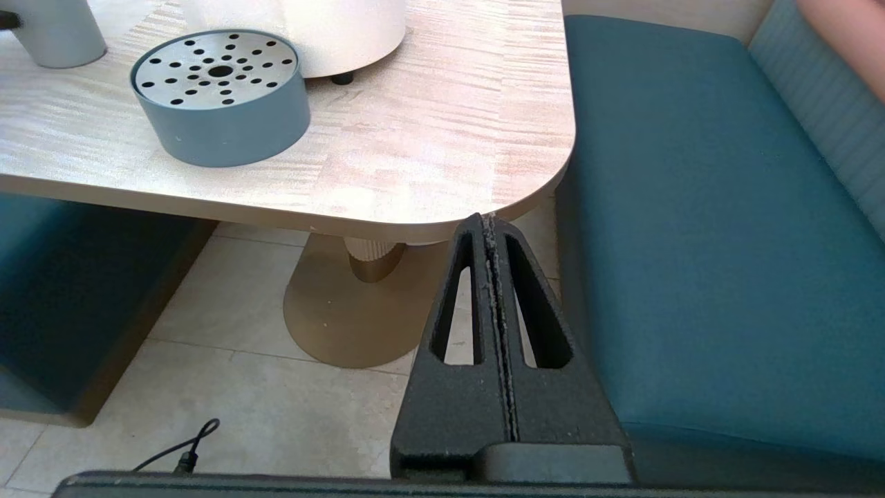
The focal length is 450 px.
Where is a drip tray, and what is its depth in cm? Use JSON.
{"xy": [220, 97], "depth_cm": 31.2}
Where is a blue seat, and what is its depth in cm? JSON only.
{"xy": [691, 243], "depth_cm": 67.5}
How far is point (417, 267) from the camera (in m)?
1.15
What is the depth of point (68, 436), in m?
0.88
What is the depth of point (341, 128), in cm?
37.9
